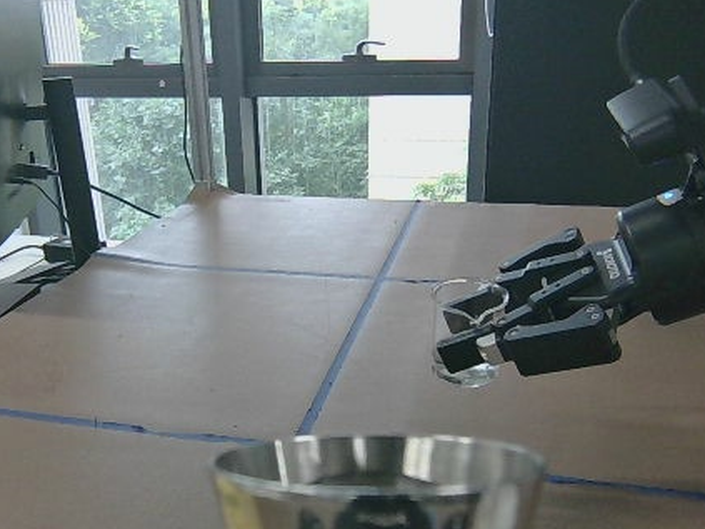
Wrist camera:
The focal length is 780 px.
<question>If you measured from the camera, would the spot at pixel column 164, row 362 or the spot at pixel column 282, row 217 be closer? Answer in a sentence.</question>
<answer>Looking at the spot at pixel column 164, row 362 and the spot at pixel column 282, row 217, the camera sits closer to the spot at pixel column 164, row 362.</answer>
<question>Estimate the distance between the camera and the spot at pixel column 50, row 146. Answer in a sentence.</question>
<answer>The spot at pixel column 50, row 146 lies at roughly 46.8 inches from the camera.</answer>
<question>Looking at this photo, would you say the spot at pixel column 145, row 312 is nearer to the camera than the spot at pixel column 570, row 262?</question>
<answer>No.</answer>
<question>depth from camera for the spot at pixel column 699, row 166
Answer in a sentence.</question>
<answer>The camera is separated from the spot at pixel column 699, row 166 by 17.0 inches.</answer>
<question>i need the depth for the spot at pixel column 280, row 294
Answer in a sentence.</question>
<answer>In camera coordinates, the spot at pixel column 280, row 294 has a depth of 36.6 inches.</answer>
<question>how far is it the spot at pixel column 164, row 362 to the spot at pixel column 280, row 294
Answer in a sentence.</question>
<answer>distance from the spot at pixel column 164, row 362 to the spot at pixel column 280, row 294 is roughly 8.4 inches</answer>
